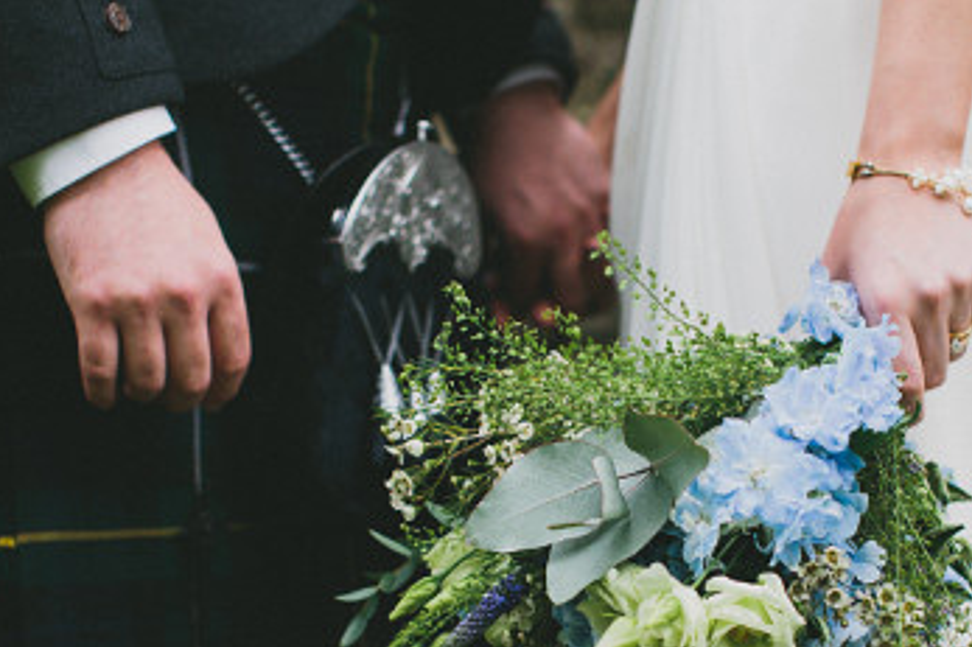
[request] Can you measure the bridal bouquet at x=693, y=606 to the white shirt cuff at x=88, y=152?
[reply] Approximately 436 millimeters
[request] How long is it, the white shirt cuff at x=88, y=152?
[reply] Approximately 96 millimeters
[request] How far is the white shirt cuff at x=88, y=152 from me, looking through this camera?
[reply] Approximately 1185 millimeters
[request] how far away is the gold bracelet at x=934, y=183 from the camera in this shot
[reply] Approximately 1156 millimeters
